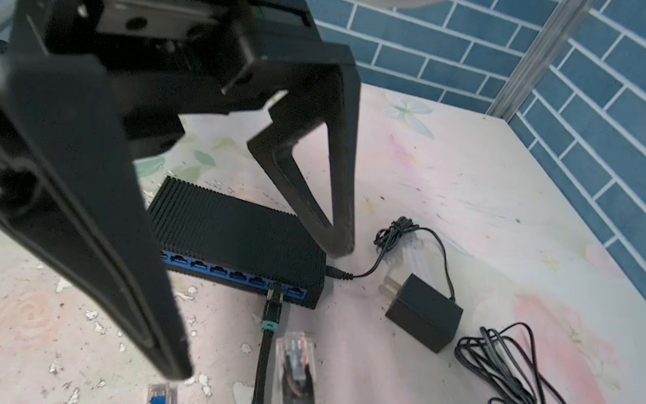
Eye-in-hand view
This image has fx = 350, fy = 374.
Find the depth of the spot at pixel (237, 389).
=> 20.6 centimetres
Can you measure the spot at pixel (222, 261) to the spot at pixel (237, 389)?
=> 8.1 centimetres
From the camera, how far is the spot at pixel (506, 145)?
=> 61.0 centimetres
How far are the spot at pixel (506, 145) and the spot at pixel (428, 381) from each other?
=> 46.6 centimetres
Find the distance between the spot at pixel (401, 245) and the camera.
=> 35.6 centimetres
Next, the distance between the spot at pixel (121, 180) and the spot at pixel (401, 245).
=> 30.9 centimetres
